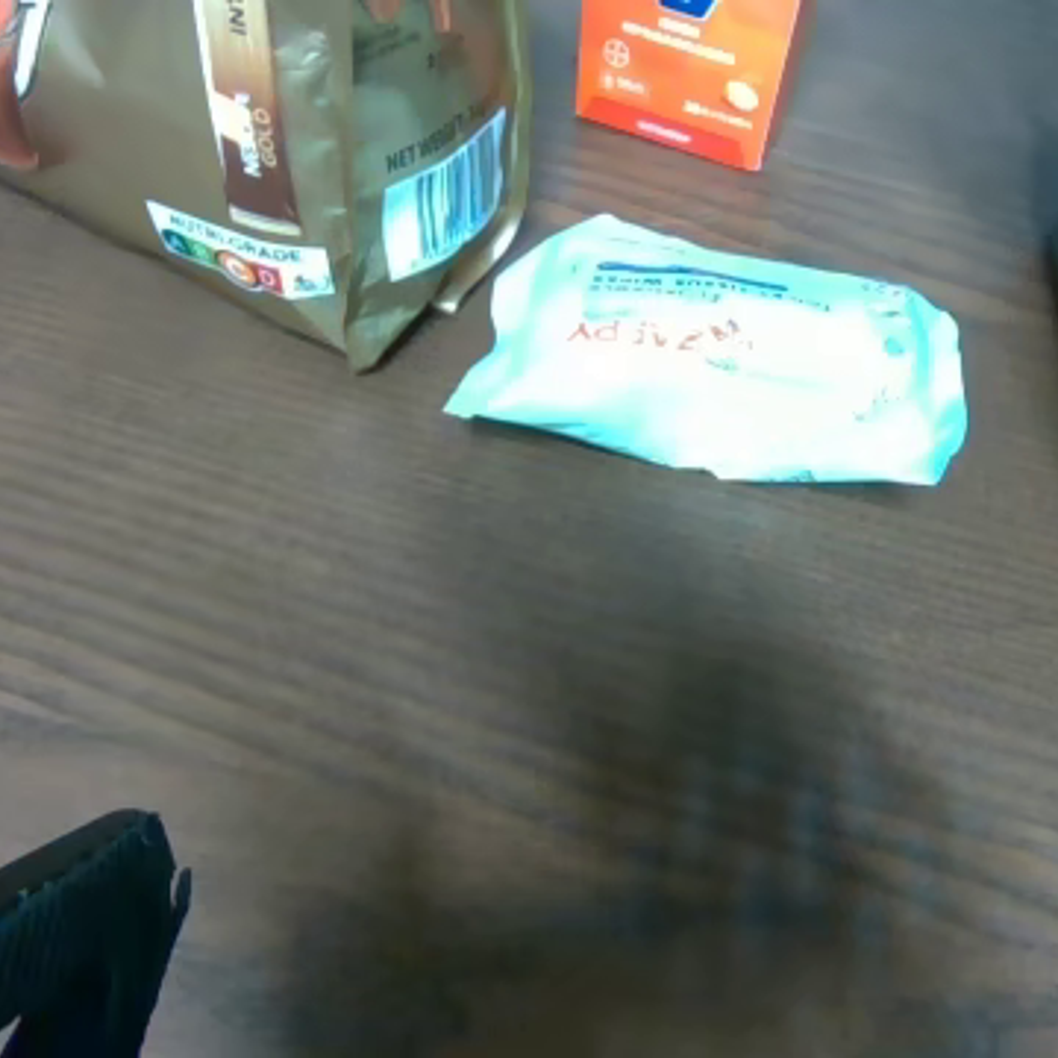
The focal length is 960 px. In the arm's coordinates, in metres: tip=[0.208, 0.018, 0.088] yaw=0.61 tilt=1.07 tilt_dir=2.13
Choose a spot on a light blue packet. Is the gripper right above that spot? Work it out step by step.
Light blue packet: at (715, 348)
Spot straight below the gripper: (569, 1017)
Gap right in the picture ≈ 0.026 m
Gap up in the picture ≈ 0.144 m
Picture right, in the arm's axes = (cos(yaw), sin(yaw)) = (cos(0.61), sin(0.61)) = (0.820, 0.573)
Picture up, in the arm's axes = (-sin(yaw), cos(yaw)) = (-0.573, 0.820)
Move = gap right × picture right + gap up × picture up = 0.026 × (0.820, 0.573) + 0.144 × (-0.573, 0.820) = (-0.061, 0.133) m
Target = tip + move = (0.208, 0.018) + (-0.061, 0.133) = (0.147, 0.151) m
Distance to move = √((-0.061)² + 0.133²) = 0.146 m
Lined up (within 0.02 m)? 0.146 ≥ 0.02, so no
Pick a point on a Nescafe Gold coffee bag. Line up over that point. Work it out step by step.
Nescafe Gold coffee bag: at (192, 119)
Spot straight below the gripper: (569, 1017)
Gap right in the picture ≈ -0.095 m
Gap up in the picture ≈ 0.161 m
Picture right, in the arm's axes = (cos(yaw), sin(yaw)) = (cos(0.61), sin(0.61)) = (0.820, 0.573)
Picture up, in the arm's axes = (-sin(yaw), cos(yaw)) = (-0.573, 0.820)
Move = gap right × picture right + gap up × picture up = -0.095 × (0.820, 0.573) + 0.161 × (-0.573, 0.820) = (-0.170, 0.078) m
Target = tip + move = (0.208, 0.018) + (-0.170, 0.078) = (0.038, 0.096) m
Distance to move = √((-0.170)² + 0.078²) = 0.187 m
Lined up before moving (within 0.02 m)? 0.187 ≥ 0.02, so no
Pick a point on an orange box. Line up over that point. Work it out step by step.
Orange box: at (689, 69)
Spot straight below the gripper: (569, 1017)
Gap right in the picture ≈ 0.021 m
Gap up in the picture ≈ 0.268 m
Picture right, in the arm's axes = (cos(yaw), sin(yaw)) = (cos(0.61), sin(0.61)) = (0.820, 0.573)
Picture up, in the arm's axes = (-sin(yaw), cos(yaw)) = (-0.573, 0.820)
Move = gap right × picture right + gap up × picture up = 0.021 × (0.820, 0.573) + 0.268 × (-0.573, 0.820) = (-0.136, 0.232) m
Target = tip + move = (0.208, 0.018) + (-0.136, 0.232) = (0.072, 0.250) m
Distance to move = √((-0.136)² + 0.232²) = 0.269 m
Lined up before moving (within 0.02 m)? 0.269 ≥ 0.02, so no
